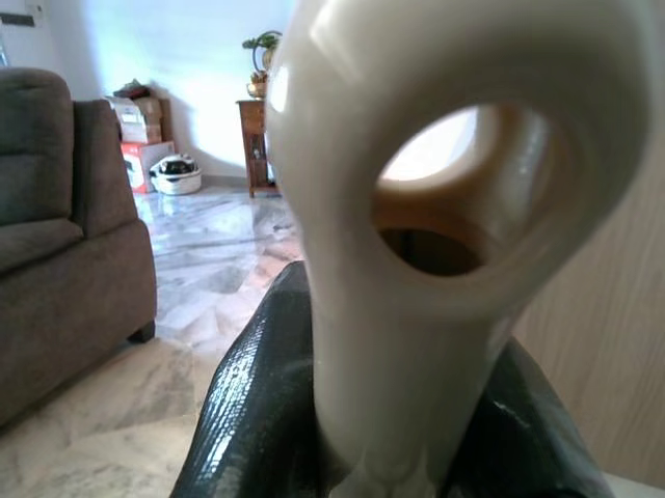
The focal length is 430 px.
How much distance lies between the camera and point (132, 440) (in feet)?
3.44

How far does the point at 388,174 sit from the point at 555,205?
2.3 centimetres

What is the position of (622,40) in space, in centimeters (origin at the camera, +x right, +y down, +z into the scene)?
(3.0, -2.1, 4.4)

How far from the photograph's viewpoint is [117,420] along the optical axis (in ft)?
3.64

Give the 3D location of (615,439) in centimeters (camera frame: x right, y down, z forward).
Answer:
(58.3, 40.4, 88.0)

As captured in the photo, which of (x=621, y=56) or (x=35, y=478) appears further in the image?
(x=35, y=478)

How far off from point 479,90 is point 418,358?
0.112 feet

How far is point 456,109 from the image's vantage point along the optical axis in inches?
1.95

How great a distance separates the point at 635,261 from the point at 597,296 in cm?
8.9

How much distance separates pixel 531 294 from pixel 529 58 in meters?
0.03

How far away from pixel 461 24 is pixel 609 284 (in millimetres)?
897

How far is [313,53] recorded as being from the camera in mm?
47

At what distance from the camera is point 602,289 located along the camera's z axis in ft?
2.60

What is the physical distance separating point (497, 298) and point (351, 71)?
1.38 inches

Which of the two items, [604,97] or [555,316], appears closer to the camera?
[604,97]

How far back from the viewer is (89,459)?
1.00 meters

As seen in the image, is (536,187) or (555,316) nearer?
(536,187)

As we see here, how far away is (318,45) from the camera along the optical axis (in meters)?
0.05

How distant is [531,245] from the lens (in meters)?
0.06

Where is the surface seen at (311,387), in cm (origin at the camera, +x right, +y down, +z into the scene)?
(-0.4, 2.0, 6.0)

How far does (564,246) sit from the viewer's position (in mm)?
59
